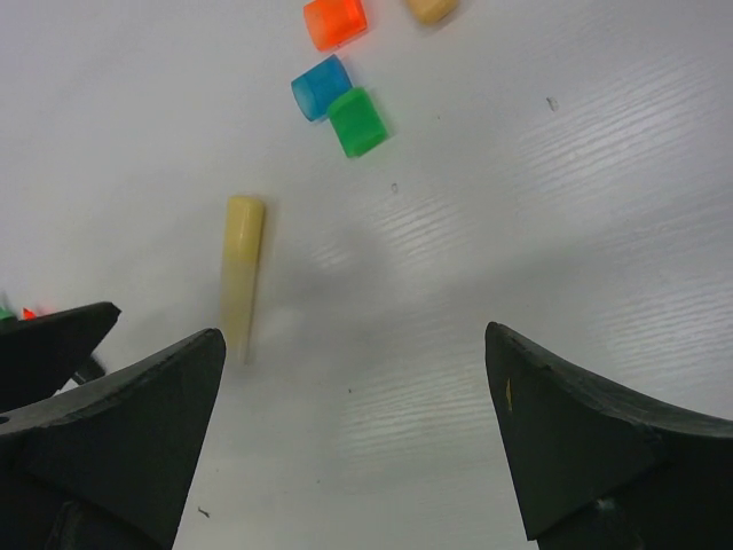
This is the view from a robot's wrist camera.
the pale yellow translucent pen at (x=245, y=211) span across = 23mm
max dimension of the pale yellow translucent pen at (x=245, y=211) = 109mm
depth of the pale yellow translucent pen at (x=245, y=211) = 283mm
